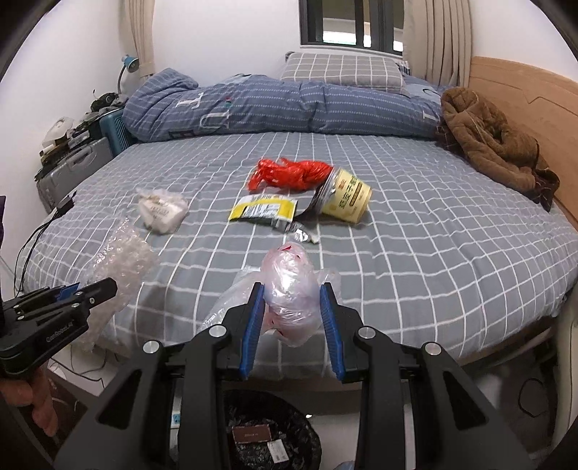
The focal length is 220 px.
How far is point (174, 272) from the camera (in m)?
0.266
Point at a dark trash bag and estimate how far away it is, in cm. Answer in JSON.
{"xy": [245, 407], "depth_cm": 36.7}
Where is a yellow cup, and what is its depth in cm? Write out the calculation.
Pixel: (348, 203)
Edges: (339, 218), (357, 178)
Apparent size = √((357 − 339)² + (218 − 178)²) = 44 px
Actual size ≈ 6.8 cm
Distance = focal length × actual size ÷ apparent size = 220 × 6.8 ÷ 44 = 34.0 cm
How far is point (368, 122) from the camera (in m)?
0.796
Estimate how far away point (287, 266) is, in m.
0.110
